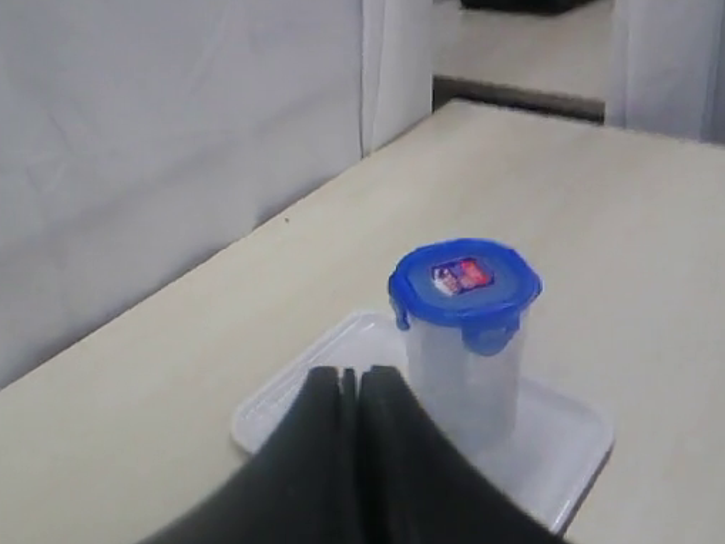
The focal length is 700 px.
### How far off is the point at (33, 170) from whoever took this picture? In m, please. No need to be exact.
0.61 meters

### Please tell me the depth of the point at (309, 274) as seen from the camera. In m, please. No need to be exact.
0.76 meters

### How far is the point at (261, 111) located from the lidded container at (469, 382)? In m, please. No need to be exact.
0.47 meters

### Estimate the true distance between the point at (147, 123) and the point at (530, 415). In m, please. No need to be exact.
0.45 meters

### Length of the straight line joining the point at (202, 127) and the point at (33, 170)? In m, please. No need to be exact.
0.18 meters

### Can you tell if the lidded container at (469, 382) is closer to the camera than the point at (530, 415)? (yes/no)
Yes

### From the camera's viewpoint, is the point at (700, 86) closer in than the point at (202, 127)? (yes/no)
No

